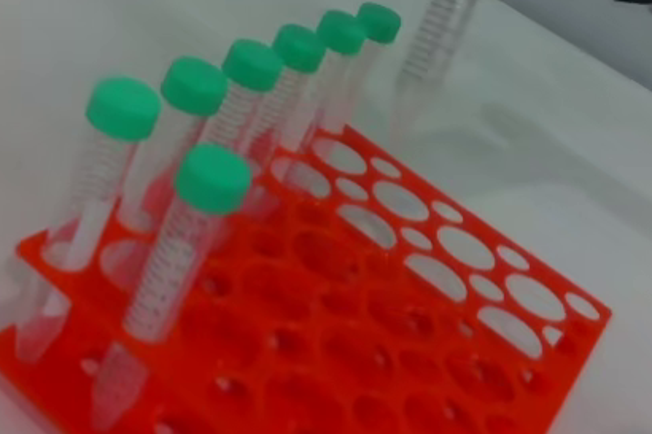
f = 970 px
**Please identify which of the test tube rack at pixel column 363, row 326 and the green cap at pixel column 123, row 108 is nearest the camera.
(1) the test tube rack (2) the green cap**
2

